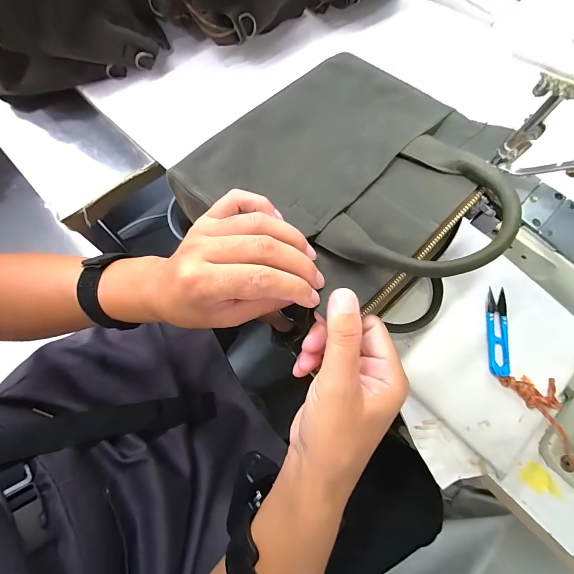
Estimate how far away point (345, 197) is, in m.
0.223
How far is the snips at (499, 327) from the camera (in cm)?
33.1
